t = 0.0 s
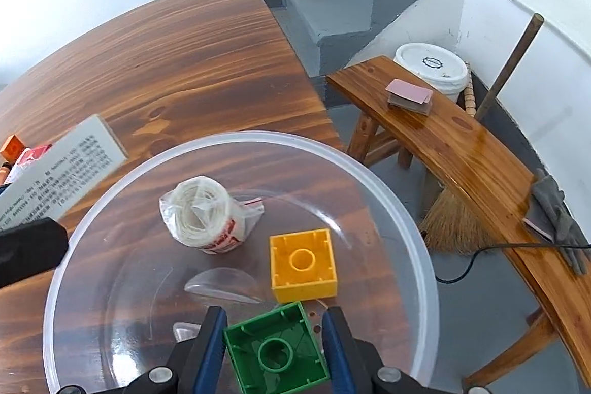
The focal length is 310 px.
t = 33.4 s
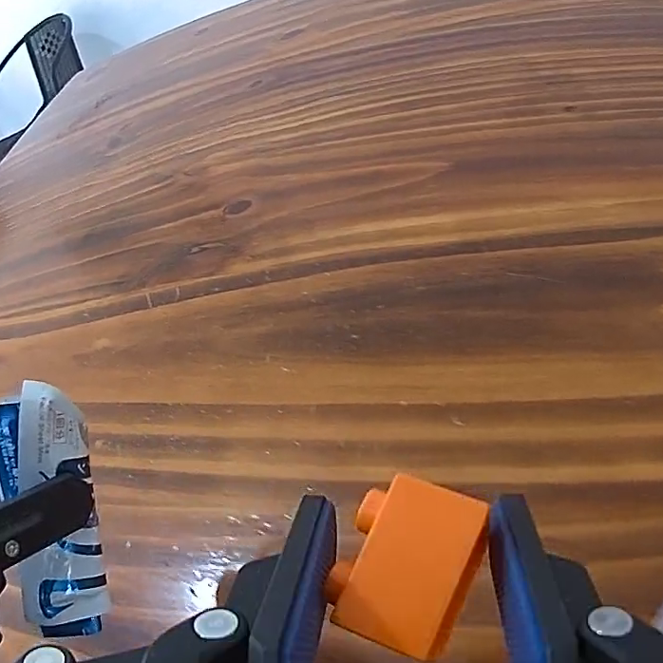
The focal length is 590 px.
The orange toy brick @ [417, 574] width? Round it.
About 2cm across.
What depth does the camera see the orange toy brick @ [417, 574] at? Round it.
The depth is 10cm.
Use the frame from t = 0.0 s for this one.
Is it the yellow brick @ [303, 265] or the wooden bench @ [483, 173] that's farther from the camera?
The wooden bench.
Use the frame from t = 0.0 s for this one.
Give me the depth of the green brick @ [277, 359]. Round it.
11cm from the camera.
